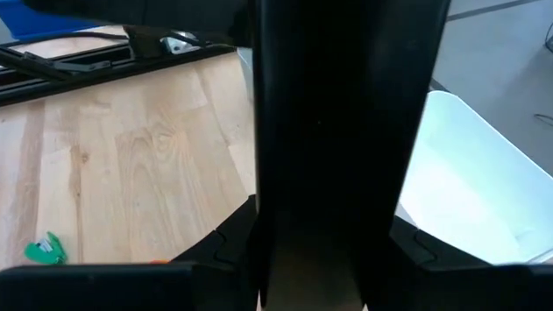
In terms of distance from the camera, does point column 112, row 169 exceed point column 68, row 41? Yes or no?
no
What's the depth of point column 259, row 102 in this frame? A rough figure will do.
The depth is 57 mm.
which is nearer, point column 450, row 110 or point column 515, row 80
Point column 450, row 110 is in front.
Say the depth of point column 120, row 124. A rough figure will do.
Approximately 410 mm.
Find the real distance, not the image one, between point column 259, row 102 and point column 515, row 80. A rough figure will do.
I'd say 2495 mm.
What's the distance from my viewpoint to point column 259, row 72? A rough figure will do.
Close to 54 mm.
How far is point column 120, row 124 to point column 68, row 41? A rough figure will do.
Approximately 269 mm.
